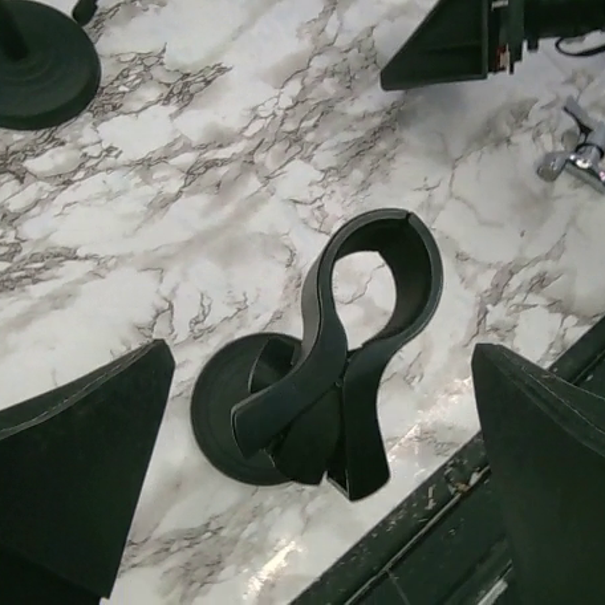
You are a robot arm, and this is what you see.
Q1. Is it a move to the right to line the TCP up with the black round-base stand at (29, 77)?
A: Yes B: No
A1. B: No

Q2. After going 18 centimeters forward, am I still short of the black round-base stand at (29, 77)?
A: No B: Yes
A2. B: Yes

